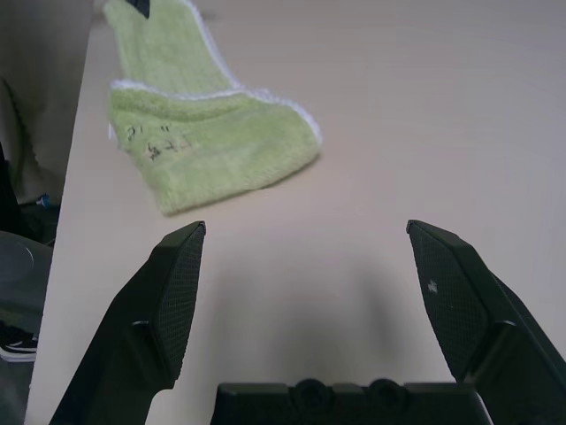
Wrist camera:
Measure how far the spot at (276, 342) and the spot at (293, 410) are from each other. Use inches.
4.7 inches.
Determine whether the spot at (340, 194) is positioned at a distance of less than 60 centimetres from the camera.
Yep.
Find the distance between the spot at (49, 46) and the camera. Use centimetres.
95.0 centimetres.
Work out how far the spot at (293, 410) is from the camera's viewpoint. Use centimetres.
6.1 centimetres.
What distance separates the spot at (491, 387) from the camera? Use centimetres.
8.1 centimetres.
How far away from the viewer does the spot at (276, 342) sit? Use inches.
7.0 inches.
